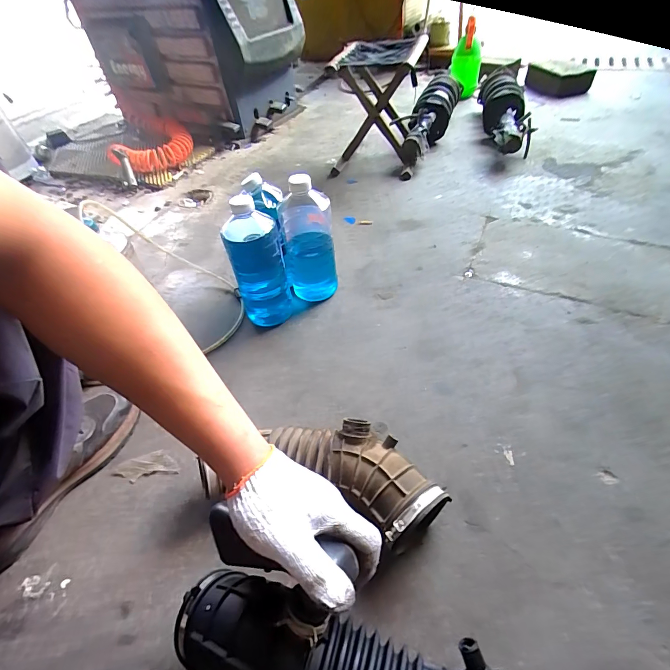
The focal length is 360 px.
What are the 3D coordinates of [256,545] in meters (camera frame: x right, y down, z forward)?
(-0.065, 0.173, 0.292)

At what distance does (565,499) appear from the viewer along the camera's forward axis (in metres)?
0.482

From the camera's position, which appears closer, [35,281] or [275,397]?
[35,281]

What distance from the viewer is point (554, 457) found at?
1.703 ft

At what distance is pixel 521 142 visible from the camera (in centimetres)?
111.8

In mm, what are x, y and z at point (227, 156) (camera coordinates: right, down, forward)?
(-400, -664, 1326)

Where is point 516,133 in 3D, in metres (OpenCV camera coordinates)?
(0.555, -0.615, 1.090)

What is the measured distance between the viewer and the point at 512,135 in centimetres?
109.3

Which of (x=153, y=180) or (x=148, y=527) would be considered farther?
(x=153, y=180)

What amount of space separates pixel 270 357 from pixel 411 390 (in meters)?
0.274

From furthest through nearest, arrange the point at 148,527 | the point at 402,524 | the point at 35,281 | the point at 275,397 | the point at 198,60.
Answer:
the point at 198,60 > the point at 275,397 > the point at 148,527 > the point at 402,524 > the point at 35,281

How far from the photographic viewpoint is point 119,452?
58.5cm

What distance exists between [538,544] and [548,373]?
284mm

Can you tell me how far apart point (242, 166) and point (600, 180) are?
1.150 meters

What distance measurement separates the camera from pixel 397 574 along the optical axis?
17.17 inches

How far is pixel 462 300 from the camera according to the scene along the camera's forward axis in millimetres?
752

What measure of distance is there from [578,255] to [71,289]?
93.6 cm

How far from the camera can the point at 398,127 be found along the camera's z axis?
48.29 inches

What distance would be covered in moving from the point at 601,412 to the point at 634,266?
0.419 m

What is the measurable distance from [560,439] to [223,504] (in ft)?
1.592

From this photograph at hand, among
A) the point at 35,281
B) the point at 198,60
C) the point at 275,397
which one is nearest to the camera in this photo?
the point at 35,281

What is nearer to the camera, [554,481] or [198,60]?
[554,481]

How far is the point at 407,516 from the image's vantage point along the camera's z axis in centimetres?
40.0
